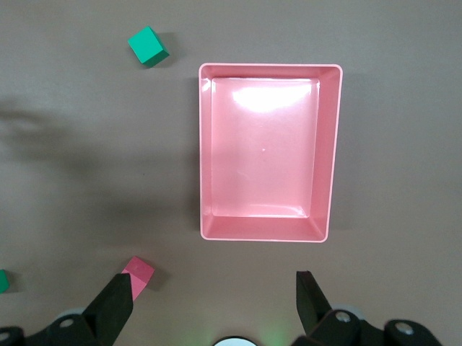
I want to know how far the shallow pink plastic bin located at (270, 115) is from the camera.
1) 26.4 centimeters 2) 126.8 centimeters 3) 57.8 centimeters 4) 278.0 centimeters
3
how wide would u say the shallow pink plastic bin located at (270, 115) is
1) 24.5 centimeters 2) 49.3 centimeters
1
